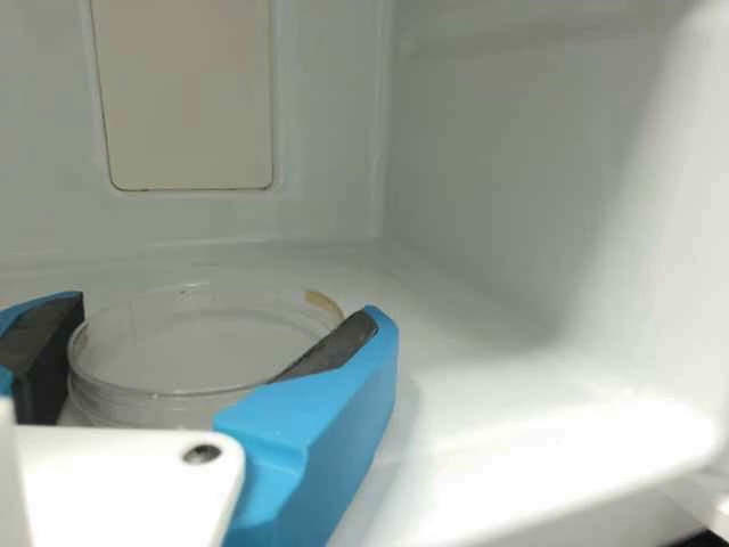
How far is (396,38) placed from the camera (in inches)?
13.25

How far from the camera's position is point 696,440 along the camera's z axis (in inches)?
6.51

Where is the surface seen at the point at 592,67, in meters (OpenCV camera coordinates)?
(0.089, -0.080, 0.201)

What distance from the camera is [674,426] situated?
17.1 centimetres

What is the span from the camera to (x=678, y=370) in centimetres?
17.8

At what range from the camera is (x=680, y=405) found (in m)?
0.18

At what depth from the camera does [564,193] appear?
0.22 m

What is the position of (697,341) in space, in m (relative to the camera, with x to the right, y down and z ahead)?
(0.110, 0.023, 0.171)

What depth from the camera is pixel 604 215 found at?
202 millimetres

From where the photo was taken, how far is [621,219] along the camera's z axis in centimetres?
19.5

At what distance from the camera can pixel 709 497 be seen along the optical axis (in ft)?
0.54

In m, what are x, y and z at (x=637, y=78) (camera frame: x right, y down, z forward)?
(0.097, -0.069, 0.183)
